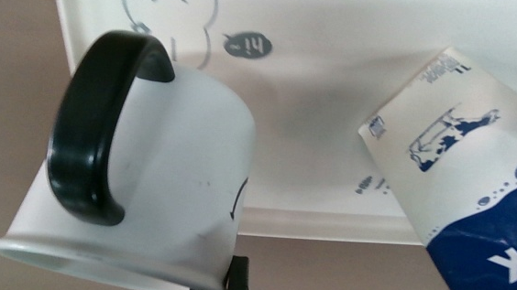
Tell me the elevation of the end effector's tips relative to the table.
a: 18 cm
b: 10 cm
b
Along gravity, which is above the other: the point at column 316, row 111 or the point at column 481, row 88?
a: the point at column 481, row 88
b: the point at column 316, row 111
a
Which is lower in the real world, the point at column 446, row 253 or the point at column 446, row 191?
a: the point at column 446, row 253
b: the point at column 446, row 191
b
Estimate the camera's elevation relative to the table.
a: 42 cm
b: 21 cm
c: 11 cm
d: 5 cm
b
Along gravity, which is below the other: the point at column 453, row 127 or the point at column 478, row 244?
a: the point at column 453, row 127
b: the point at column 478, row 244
a
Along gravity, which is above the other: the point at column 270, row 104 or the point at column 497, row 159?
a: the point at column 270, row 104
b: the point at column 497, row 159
b
